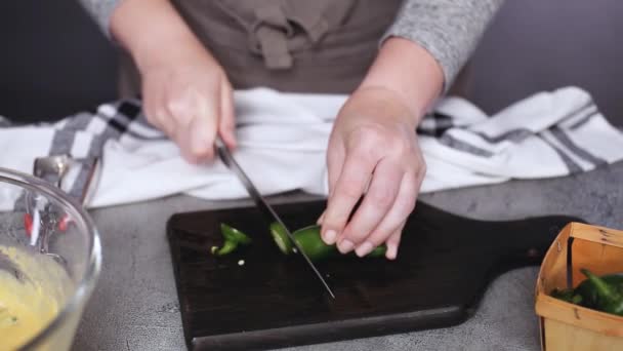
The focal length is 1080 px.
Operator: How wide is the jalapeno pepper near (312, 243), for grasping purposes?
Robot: Around 1.1 inches across.
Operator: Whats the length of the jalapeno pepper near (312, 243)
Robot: It measures roughly 3.8 inches.
